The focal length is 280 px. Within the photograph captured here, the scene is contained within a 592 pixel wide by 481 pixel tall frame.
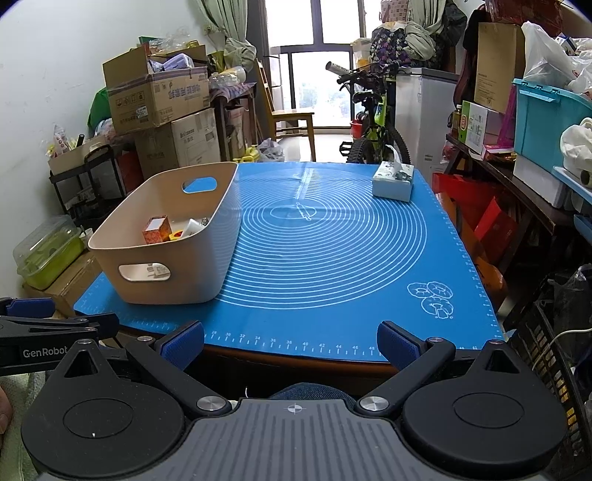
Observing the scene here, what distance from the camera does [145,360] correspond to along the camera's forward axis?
0.073 meters

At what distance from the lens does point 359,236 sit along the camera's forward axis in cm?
49.5

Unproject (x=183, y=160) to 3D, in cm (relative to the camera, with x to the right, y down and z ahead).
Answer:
(-50.3, -45.3, 112.4)

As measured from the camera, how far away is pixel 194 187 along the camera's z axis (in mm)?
679

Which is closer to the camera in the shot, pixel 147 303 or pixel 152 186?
pixel 147 303

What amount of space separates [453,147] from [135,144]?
5.272 feet

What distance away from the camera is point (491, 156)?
830mm

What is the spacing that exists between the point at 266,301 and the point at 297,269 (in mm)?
81

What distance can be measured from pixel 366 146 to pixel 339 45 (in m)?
2.543

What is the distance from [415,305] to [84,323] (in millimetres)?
374

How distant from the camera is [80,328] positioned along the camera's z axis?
133 millimetres

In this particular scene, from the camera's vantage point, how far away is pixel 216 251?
1.198 ft

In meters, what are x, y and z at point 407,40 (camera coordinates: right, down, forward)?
(0.825, -1.621, 1.429)

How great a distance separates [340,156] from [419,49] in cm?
126.5

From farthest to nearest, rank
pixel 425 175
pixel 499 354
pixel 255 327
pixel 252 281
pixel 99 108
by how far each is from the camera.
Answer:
pixel 425 175
pixel 99 108
pixel 252 281
pixel 255 327
pixel 499 354

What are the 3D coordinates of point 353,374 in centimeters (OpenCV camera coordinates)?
(6.6, 12.9, 29.3)

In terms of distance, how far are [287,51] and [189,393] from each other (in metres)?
3.503

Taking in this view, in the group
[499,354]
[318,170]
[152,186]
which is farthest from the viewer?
[318,170]

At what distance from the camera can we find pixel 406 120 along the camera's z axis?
1622 millimetres

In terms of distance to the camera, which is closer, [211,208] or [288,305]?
[288,305]

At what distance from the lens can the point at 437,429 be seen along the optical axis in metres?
0.044

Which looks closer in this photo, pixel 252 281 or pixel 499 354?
pixel 499 354

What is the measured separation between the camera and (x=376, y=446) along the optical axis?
44mm
